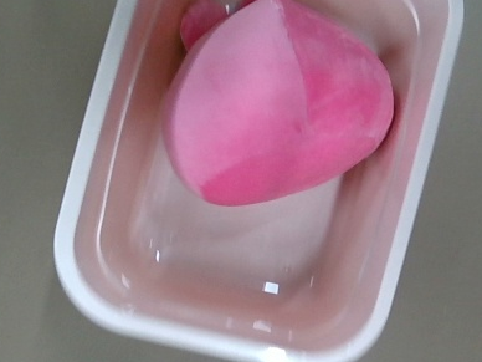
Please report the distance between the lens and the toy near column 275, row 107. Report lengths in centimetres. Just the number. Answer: 34.2
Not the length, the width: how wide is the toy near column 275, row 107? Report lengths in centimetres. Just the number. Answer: 18.2
